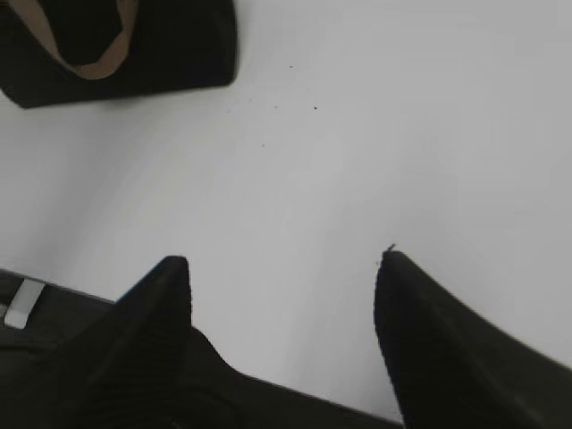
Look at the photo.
I'm aiming for the black bag @ (66, 49): left or right from here?
A. right
B. left
Answer: B
Please estimate how far the black bag @ (66, 49) lies ahead of the gripper tips along its pointing axis.
A. 19.5 cm
B. 76.1 cm
C. 38.5 cm
Answer: C
